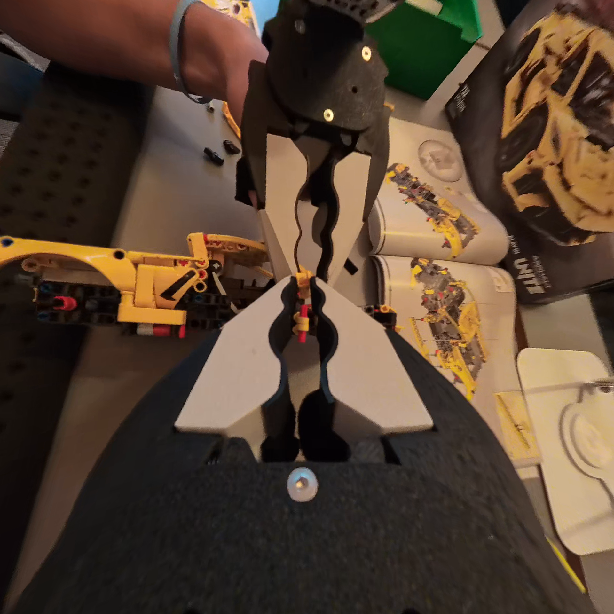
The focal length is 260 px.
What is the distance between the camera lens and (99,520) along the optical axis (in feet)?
0.16

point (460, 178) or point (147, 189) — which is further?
point (460, 178)

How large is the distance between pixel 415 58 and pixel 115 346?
0.58 m

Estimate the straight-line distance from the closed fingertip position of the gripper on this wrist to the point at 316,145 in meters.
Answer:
0.10

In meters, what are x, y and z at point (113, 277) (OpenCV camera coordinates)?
(-0.099, -0.015, 0.132)

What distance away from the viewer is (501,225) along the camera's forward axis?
359mm

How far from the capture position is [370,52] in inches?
5.91

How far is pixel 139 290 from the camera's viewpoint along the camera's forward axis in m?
0.14

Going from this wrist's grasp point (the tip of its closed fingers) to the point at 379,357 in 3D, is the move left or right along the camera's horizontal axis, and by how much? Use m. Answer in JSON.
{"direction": "right", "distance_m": 0.024}

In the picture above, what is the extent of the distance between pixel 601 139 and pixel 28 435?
0.61 m

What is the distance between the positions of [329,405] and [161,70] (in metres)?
0.32

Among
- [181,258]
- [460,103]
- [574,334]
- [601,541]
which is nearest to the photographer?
[181,258]

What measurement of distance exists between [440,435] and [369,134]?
6.84 inches

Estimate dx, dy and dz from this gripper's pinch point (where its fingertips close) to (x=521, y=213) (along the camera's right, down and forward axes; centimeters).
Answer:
(30.4, -11.8, 21.2)

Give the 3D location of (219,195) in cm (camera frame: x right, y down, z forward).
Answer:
(-10.2, -13.1, 30.1)

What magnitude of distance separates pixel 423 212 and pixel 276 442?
1.064 feet

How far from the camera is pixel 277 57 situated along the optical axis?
13.5 centimetres

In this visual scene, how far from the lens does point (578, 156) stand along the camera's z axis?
1.001ft

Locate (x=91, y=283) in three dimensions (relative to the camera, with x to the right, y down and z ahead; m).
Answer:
(-0.124, -0.014, 0.149)

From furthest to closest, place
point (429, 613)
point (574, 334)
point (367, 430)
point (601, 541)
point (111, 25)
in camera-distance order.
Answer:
point (574, 334)
point (601, 541)
point (111, 25)
point (367, 430)
point (429, 613)

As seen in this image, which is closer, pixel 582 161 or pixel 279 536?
pixel 279 536

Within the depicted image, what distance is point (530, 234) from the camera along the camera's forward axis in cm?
35.5

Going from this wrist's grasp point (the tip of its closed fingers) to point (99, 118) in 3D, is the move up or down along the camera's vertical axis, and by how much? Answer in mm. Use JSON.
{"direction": "up", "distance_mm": 180}

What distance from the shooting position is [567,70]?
31.1 cm

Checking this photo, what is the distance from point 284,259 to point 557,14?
488 millimetres

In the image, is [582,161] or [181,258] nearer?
[181,258]

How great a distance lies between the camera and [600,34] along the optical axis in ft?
0.93
